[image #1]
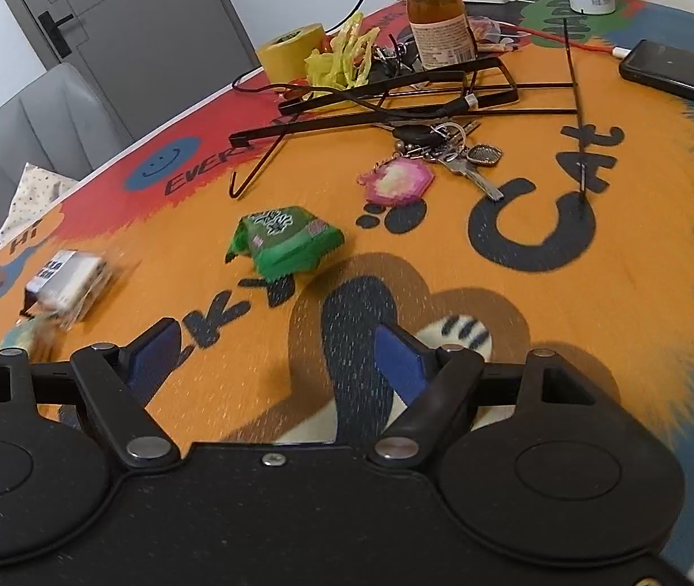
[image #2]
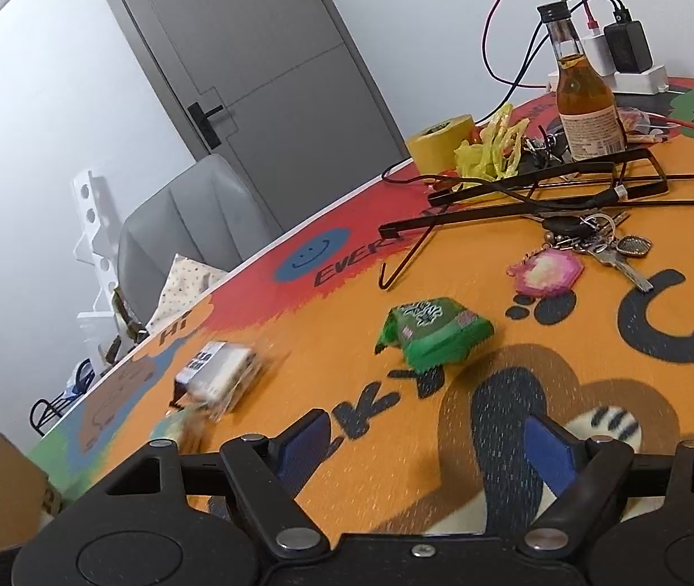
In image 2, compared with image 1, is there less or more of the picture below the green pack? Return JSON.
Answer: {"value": "less"}
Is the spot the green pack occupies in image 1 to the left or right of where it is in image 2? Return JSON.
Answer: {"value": "left"}
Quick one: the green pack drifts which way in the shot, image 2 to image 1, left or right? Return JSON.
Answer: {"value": "left"}
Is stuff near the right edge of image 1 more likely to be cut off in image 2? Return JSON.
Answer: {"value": "yes"}
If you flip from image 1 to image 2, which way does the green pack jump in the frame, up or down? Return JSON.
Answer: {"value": "down"}
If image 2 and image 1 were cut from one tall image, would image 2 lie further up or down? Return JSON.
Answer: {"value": "up"}
